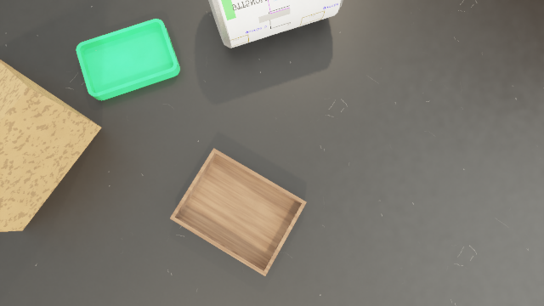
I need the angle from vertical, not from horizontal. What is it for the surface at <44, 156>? About 0 degrees
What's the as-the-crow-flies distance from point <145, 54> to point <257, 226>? About 193 millimetres
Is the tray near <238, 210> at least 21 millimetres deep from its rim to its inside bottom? No
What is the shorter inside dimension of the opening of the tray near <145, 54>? About 49 millimetres
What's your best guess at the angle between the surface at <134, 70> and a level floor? About 0 degrees
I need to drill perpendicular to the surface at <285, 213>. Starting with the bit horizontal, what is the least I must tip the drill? About 90 degrees
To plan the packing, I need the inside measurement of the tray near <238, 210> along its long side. About 87 millimetres
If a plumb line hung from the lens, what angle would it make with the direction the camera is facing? About 10 degrees
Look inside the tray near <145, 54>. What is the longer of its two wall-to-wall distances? About 78 millimetres
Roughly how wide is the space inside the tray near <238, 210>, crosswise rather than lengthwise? About 64 millimetres
